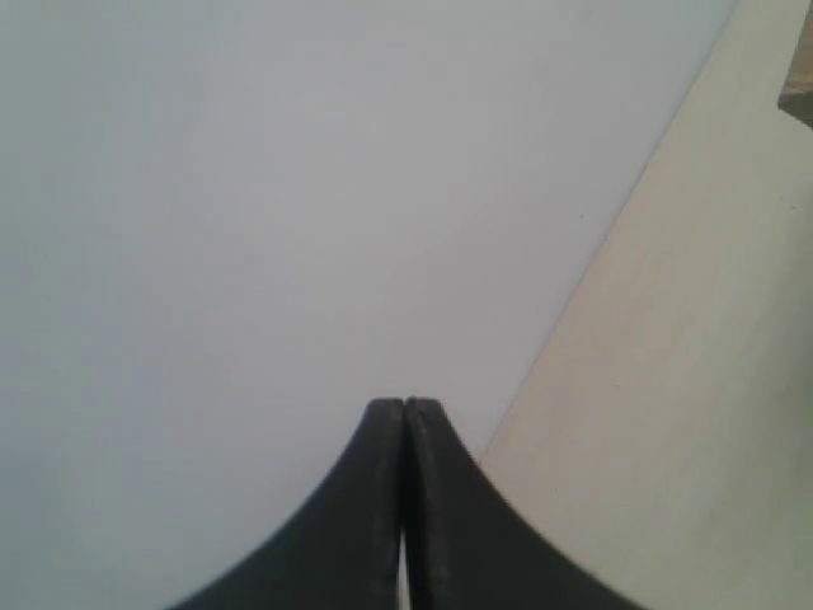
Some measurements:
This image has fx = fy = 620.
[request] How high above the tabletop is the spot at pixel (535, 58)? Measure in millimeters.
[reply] Roughly 154 mm.
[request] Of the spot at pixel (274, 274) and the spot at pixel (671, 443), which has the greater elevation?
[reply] The spot at pixel (274, 274).
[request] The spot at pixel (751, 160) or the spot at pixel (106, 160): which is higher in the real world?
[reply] The spot at pixel (106, 160).
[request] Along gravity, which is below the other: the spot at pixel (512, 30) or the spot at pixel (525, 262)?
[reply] The spot at pixel (525, 262).
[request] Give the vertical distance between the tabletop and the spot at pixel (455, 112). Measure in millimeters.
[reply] Roughly 204 mm.
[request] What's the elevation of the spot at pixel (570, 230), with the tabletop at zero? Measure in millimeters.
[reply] Roughly 40 mm.
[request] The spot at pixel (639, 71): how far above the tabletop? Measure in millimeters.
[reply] Roughly 54 mm.
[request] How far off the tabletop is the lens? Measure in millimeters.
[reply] Roughly 259 mm.
